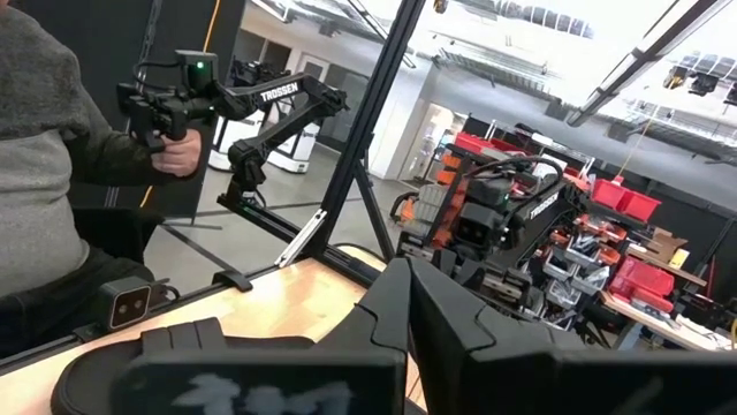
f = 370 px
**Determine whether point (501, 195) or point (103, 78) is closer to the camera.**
When point (501, 195) and point (103, 78) are compared by distance to the camera, the closer is point (501, 195).

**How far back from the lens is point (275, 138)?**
Point (275, 138) has a depth from the camera of 86.6 centimeters.

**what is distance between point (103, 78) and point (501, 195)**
The 3D distance between point (103, 78) and point (501, 195) comes to 225.8 centimeters.

